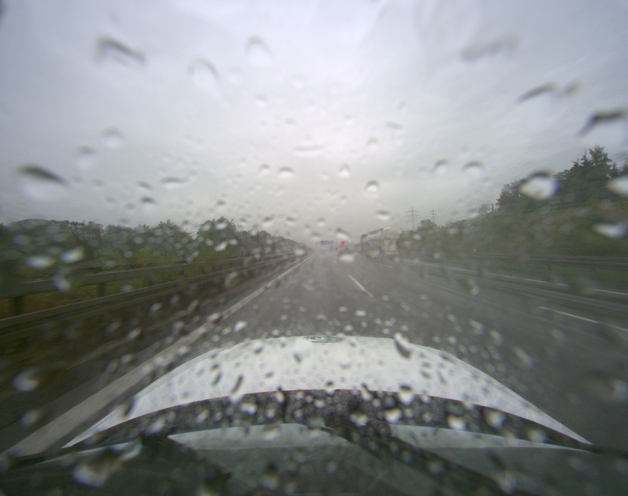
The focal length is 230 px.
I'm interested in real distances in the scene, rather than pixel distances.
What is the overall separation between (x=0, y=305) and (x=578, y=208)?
1210 inches

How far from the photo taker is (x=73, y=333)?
3.99 metres

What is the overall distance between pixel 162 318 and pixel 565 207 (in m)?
31.3

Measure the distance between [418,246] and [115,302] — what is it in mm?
23532

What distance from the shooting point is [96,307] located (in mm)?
4187

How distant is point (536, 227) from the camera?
20.5 metres

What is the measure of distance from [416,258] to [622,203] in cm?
1356

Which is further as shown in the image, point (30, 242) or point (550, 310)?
point (30, 242)

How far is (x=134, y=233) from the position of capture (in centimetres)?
3778

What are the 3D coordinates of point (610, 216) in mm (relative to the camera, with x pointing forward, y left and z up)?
(15969, -19843, 2042)

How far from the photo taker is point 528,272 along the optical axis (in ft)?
44.7

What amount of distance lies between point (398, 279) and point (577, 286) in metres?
17.1

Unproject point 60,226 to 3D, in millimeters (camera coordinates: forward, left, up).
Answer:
(27360, 30018, 2354)

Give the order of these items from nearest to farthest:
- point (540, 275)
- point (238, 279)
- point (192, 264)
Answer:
1. point (192, 264)
2. point (238, 279)
3. point (540, 275)

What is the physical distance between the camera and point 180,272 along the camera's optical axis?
756 centimetres

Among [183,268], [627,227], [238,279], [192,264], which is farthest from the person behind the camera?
[627,227]

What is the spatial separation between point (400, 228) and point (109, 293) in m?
25.0

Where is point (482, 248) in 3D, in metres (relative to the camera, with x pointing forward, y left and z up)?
(22.71, -15.85, -0.15)

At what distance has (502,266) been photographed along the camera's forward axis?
15666 millimetres

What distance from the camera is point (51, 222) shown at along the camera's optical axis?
27191 mm

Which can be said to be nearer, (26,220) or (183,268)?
(183,268)

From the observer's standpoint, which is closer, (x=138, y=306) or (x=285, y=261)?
(x=138, y=306)

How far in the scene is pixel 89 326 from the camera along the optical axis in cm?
414
